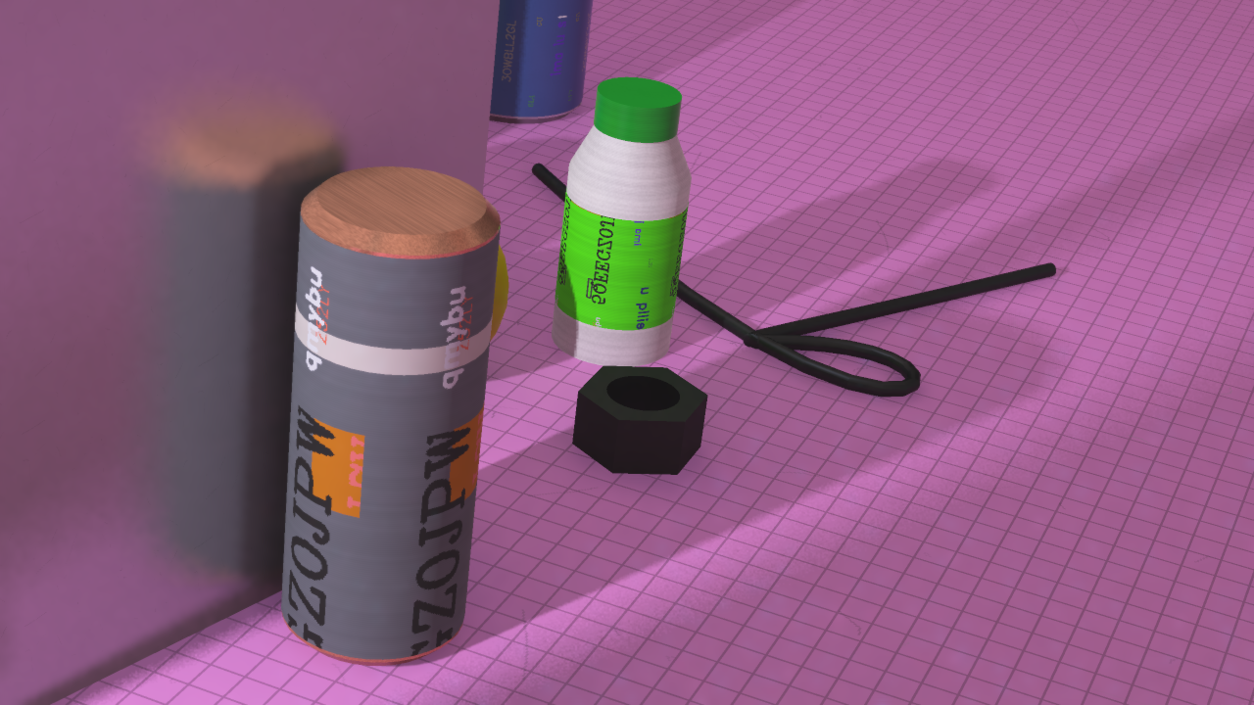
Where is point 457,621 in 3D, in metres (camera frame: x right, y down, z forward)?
(-0.049, 0.077, 0.657)

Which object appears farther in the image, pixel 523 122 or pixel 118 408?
pixel 523 122

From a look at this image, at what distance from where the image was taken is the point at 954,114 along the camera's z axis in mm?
1110

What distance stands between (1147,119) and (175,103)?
2.208 feet

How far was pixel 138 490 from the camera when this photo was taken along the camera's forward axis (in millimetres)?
614

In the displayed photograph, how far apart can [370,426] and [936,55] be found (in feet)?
2.110

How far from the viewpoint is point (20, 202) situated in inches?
21.43

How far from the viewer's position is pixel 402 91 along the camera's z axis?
638mm

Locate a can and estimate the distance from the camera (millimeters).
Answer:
(386, 411), 608 millimeters

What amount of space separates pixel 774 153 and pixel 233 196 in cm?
47.1

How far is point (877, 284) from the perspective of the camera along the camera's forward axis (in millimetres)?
921

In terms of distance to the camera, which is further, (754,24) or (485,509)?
(754,24)

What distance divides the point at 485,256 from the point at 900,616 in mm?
189

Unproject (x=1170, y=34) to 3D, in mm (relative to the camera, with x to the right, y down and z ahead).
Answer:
(298, -175, 1261)

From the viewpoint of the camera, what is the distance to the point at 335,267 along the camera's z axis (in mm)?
594

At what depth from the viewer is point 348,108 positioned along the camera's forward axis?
0.623 m

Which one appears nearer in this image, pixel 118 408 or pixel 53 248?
pixel 53 248

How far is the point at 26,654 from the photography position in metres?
0.603
